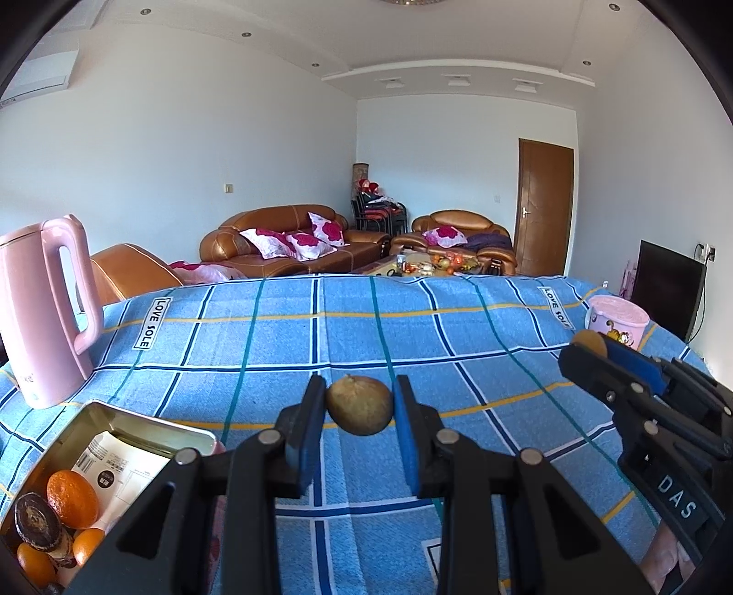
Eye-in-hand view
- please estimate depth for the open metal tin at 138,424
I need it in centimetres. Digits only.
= 15.2
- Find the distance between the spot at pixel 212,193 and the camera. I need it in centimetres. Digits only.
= 216.9
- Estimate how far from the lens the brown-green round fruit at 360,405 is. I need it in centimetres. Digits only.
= 10.6
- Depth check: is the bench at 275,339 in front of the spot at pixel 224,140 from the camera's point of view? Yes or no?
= Yes.
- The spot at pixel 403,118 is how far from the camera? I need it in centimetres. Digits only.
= 357.1
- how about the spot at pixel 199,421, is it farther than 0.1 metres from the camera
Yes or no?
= Yes.
